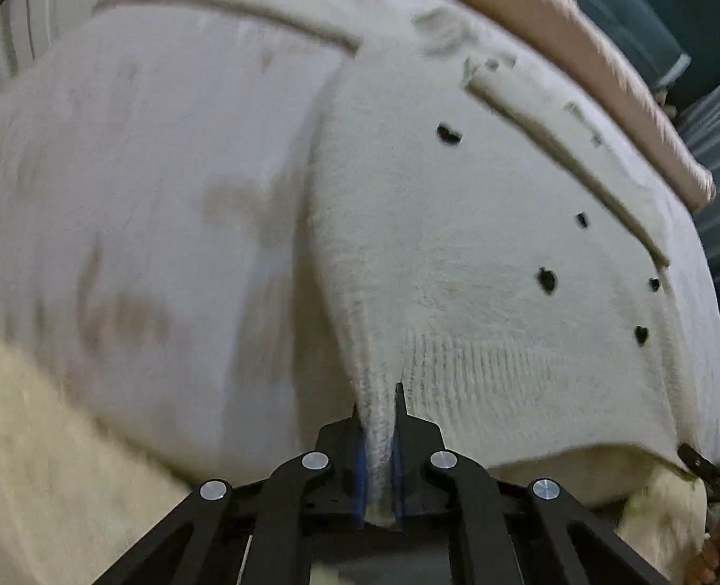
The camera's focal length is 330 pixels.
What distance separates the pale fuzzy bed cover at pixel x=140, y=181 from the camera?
14.7 centimeters

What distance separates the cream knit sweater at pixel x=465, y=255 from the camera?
18.4 centimeters

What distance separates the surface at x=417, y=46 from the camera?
31.6 centimeters

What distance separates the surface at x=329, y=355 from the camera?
15.2 centimeters

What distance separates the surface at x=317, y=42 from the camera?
25.3 centimeters

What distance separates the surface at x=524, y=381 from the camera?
16.2 centimeters

